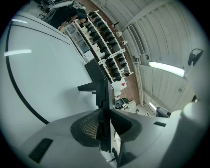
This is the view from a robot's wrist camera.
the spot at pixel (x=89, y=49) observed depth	150.5 cm
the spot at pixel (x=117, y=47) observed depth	162.7 cm
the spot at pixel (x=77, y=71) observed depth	21.0 cm
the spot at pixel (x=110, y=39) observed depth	133.9 cm
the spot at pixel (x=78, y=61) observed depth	28.1 cm
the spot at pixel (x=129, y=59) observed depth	236.6 cm
